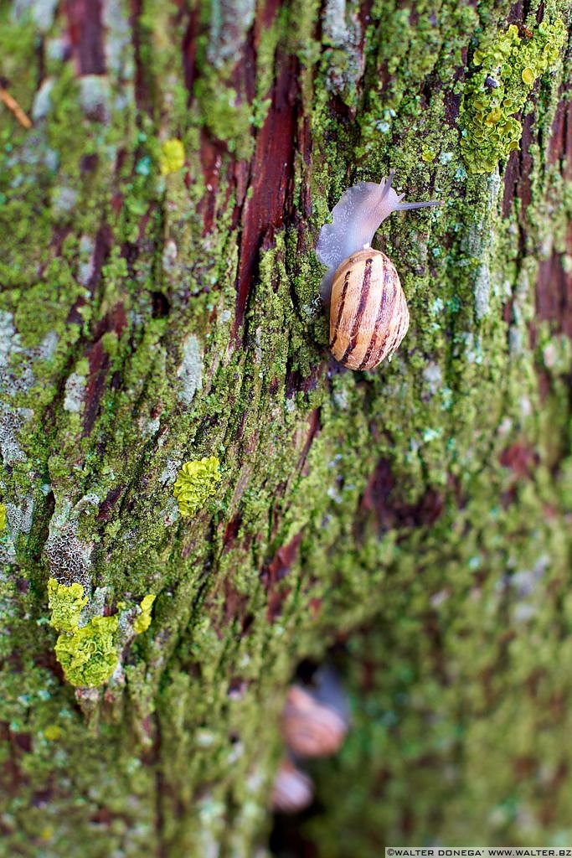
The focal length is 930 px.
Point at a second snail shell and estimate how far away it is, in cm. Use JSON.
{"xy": [366, 310], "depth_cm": 16.4}
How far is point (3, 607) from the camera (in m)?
0.178
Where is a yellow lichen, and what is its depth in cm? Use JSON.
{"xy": [195, 484], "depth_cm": 17.1}
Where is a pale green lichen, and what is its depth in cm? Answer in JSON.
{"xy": [82, 641], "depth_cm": 17.4}
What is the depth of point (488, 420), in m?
0.202
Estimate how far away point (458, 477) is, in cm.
20.6
